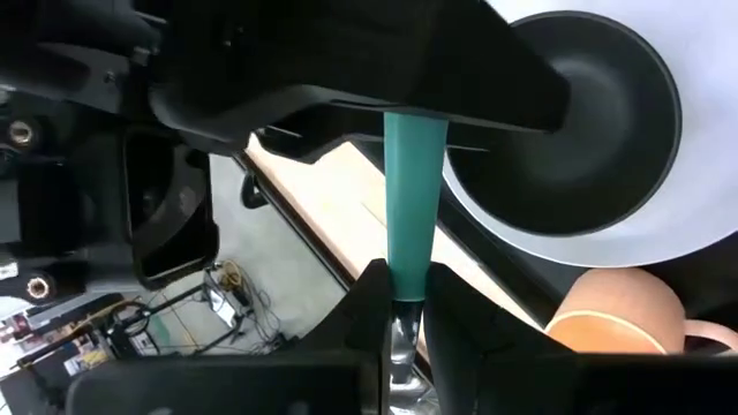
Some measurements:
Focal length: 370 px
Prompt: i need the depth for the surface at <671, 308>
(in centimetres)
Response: About 27.2 centimetres

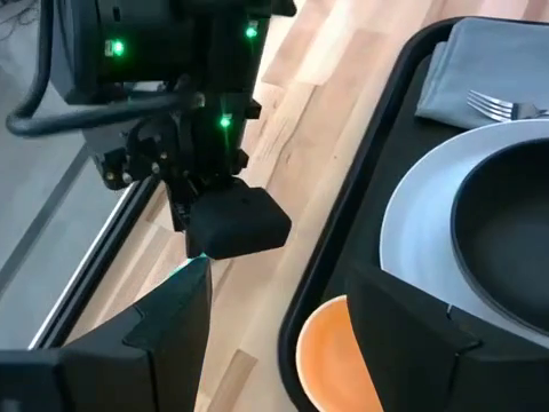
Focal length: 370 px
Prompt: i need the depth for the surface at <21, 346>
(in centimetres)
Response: About 136.7 centimetres

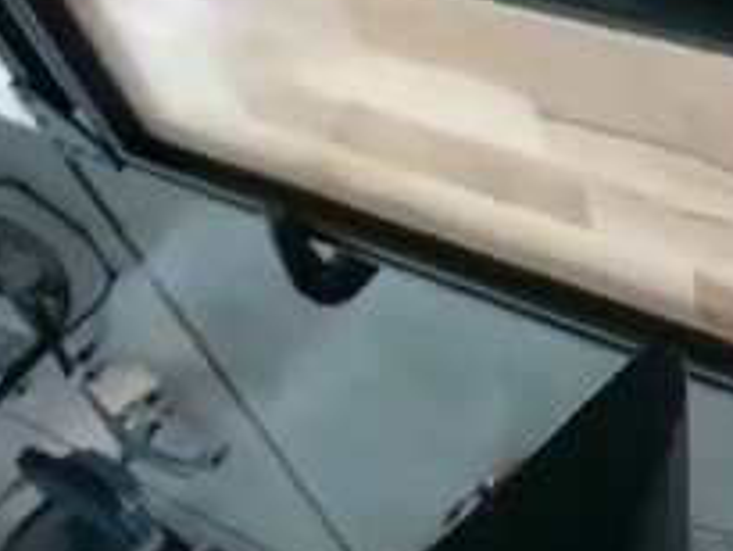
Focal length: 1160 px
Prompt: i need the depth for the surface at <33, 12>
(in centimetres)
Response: About 71.0 centimetres

